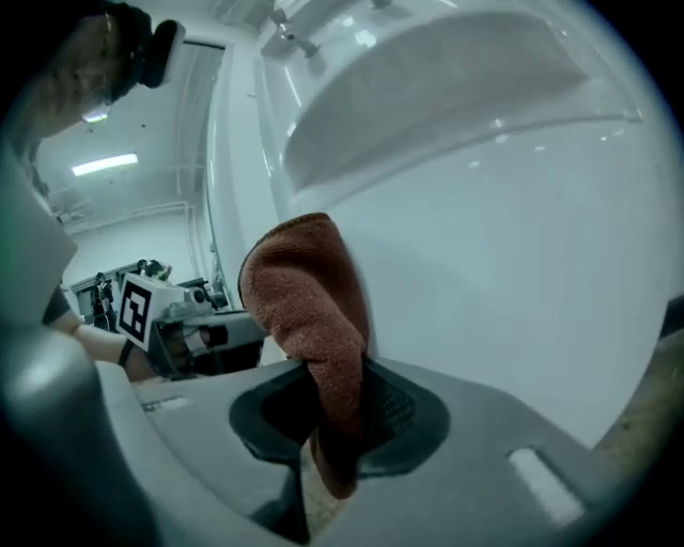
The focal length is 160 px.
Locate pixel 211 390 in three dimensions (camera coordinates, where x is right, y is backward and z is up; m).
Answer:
(-0.055, -0.047, -0.049)

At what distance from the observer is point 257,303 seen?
0.089 m

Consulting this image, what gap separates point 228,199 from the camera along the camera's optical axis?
1.501ft

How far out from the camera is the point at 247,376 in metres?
0.066

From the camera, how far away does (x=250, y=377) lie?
6.5cm

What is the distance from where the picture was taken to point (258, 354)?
17.2 cm

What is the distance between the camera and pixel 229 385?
2.16 inches

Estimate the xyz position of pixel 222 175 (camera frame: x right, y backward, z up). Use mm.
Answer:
(-435, -448, 361)

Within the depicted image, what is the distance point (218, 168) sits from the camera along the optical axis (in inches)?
17.54

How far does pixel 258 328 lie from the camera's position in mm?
149

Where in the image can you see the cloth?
(310,311)
